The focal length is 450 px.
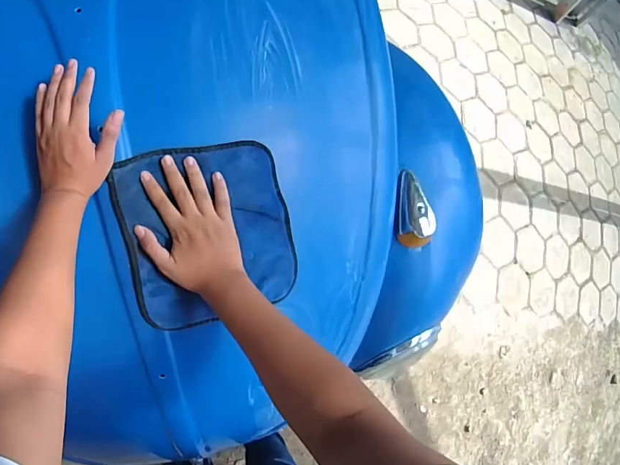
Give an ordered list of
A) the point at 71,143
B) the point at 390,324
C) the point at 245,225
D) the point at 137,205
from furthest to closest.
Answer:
the point at 390,324, the point at 245,225, the point at 137,205, the point at 71,143

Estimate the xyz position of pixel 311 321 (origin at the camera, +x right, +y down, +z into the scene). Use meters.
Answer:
(0.005, 0.140, 0.705)

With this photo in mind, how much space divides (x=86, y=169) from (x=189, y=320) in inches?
9.96

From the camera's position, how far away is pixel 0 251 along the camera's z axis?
48.2 cm

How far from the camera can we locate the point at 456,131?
95.4 cm

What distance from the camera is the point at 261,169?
60.1 centimetres

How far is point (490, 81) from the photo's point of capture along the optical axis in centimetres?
193.5

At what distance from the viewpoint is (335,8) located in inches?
26.59

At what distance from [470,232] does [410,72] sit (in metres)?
0.385

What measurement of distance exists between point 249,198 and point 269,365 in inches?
9.09

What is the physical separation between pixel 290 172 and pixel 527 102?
186.6 centimetres

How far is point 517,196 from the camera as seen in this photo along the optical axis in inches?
73.14

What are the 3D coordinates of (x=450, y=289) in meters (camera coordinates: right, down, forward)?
(0.322, 0.127, 0.965)

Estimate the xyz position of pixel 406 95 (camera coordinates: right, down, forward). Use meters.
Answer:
(0.215, -0.282, 0.904)

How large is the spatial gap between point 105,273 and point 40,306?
0.208 m

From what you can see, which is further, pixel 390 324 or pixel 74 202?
pixel 390 324

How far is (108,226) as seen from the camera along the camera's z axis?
53.4cm

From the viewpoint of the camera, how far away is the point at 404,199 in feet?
2.700

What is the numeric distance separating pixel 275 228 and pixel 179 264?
147 millimetres

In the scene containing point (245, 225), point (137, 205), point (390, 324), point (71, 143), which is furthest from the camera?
point (390, 324)

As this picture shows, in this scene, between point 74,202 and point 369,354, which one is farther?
point 369,354

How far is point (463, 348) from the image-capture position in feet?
5.444

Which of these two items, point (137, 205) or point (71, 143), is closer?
point (71, 143)
